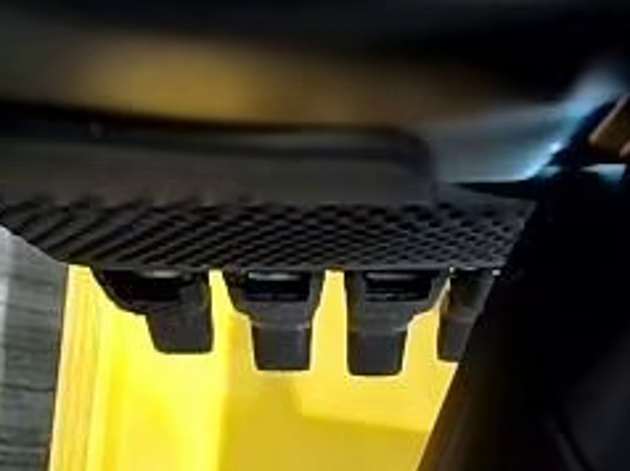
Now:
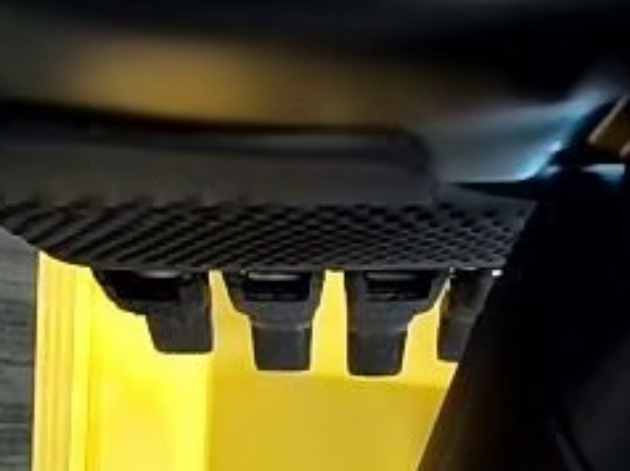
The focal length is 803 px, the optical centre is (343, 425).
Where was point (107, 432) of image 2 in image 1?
[122, 465]
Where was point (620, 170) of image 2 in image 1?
on the gripper
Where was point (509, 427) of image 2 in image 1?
on the gripper
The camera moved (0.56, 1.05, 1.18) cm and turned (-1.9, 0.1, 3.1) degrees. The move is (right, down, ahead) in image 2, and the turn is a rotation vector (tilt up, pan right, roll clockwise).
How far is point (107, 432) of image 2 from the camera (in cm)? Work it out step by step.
Match in image 1: (122, 465)
Lens distortion: small
With the camera's turn undone = (122, 465) rotated by (1.9, -0.1, -3.1) degrees = (123, 450)
Shift in y = 450 - 432 = 18 px
Pixels from centre = 450 - 425 = 25 px
Depth = (focal length * move down - pixels from centre * move ahead) / shift = (803 * 1.05 - 25 * 1.18) / 18 = (843.15 - 29.5) / 18 = 813.65 / 18 = 45.2 cm
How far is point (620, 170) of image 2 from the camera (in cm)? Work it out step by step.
Match in image 1: it moves with the camera, so can't triangulate
Estimated depth ≈ 6.0 cm
